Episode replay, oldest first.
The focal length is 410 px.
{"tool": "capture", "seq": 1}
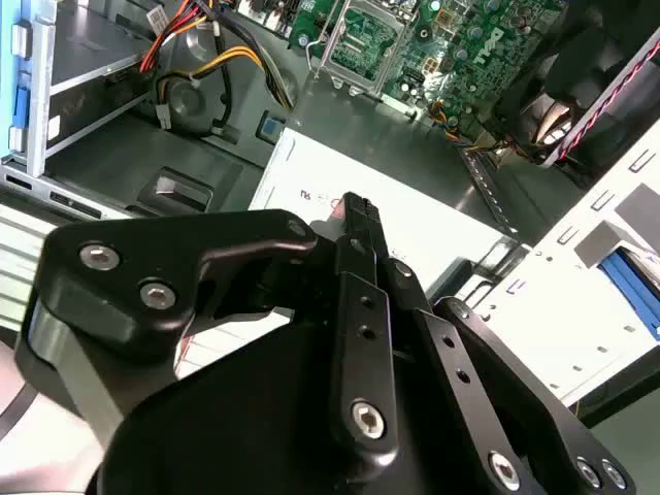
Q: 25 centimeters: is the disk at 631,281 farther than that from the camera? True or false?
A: True.
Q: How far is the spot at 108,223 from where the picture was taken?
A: 8.2 centimeters.
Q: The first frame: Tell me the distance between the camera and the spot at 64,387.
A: 7.9 centimeters.
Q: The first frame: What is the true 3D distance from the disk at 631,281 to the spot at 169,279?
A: 37.5 centimeters.
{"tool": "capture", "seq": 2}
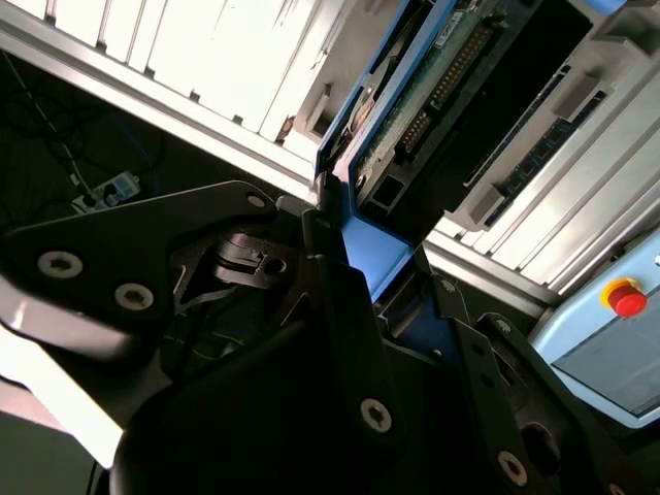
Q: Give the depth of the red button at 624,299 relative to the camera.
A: 37.7 centimeters.
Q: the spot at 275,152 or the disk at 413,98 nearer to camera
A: The disk at 413,98.
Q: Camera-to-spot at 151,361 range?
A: 7.1 centimeters.
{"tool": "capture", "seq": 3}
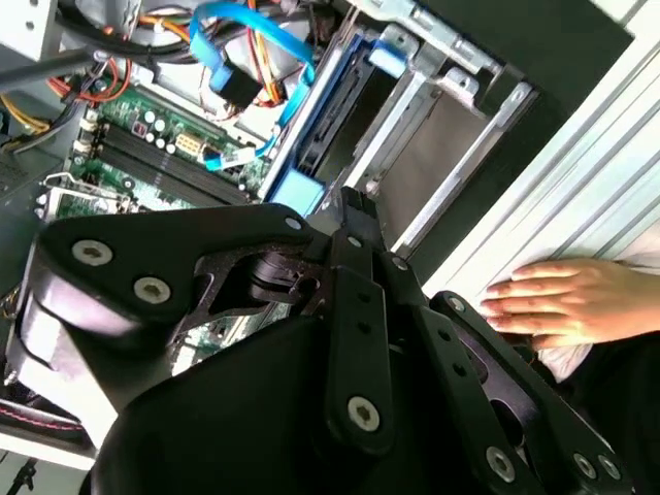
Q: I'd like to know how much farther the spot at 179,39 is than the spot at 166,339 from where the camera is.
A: 21.2 centimeters.
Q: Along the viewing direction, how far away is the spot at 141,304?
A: 6.7 centimeters.
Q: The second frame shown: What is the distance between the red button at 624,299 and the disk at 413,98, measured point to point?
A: 36.6 centimeters.
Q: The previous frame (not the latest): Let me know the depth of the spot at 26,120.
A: 116.0 centimeters.
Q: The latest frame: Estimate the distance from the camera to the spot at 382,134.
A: 20.9 centimeters.
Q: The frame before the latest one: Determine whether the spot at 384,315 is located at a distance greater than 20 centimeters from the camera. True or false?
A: False.
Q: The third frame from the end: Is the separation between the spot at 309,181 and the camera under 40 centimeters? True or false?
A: True.
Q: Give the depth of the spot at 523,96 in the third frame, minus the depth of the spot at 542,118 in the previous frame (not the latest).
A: -15.1 centimeters.
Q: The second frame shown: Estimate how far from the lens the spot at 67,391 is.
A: 6.4 centimeters.
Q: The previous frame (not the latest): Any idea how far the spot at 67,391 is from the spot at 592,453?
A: 10.0 centimeters.
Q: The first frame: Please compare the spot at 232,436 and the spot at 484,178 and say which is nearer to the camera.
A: The spot at 232,436.
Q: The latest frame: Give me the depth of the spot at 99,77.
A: 32.3 centimeters.
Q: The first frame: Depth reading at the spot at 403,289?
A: 11.4 centimeters.
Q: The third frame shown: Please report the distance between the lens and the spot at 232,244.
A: 9.5 centimeters.
